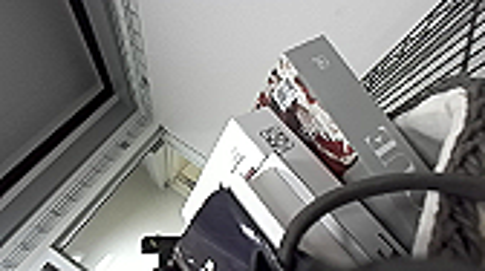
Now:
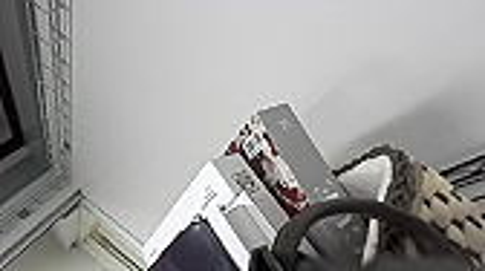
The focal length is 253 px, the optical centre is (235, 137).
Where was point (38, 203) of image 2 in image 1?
[132, 137]
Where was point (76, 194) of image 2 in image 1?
[159, 130]
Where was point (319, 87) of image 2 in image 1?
out of view
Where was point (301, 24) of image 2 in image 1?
out of view
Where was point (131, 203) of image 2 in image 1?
[202, 123]
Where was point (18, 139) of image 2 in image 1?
[109, 90]
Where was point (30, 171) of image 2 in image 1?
[122, 113]
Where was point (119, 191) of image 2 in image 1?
[191, 114]
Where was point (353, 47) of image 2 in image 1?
out of view
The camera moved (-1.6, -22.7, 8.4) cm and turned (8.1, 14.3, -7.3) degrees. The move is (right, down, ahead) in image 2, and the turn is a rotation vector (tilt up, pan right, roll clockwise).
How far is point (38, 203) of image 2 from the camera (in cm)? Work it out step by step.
Same point in image 1: (132, 137)
Lens distortion: small
Corrected for the turn = (132, 137) rotated by (-8.1, -14.3, 7.3) degrees = (46, 156)
Parallax in y = 156 − 203 = -47 px
Pixels from centre = 156 − 137 = 19 px
Depth = (focal length × move down − pixels from centre × move ahead) / parallax = (253 × (-22.7) − 19 × 8.4) / (-47) = (-5743.1 − 159.6) / (-47) = -5902.7 / (-47) = 125.6 cm
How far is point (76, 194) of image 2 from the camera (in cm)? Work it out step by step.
Same point in image 1: (159, 130)
Lens distortion: small
Corrected for the turn = (159, 130) rotated by (-8.1, -14.3, 7.3) degrees = (82, 152)
Parallax in y = 152 − 194 = -42 px
Pixels from centre = 152 − 137 = 15 px
Depth = (focal length × move down − pixels from centre × move ahead) / parallax = (253 × (-22.7) − 15 × 8.4) / (-42) = (-5743.1 − 126) / (-42) = -5869.1 / (-42) = 139.7 cm
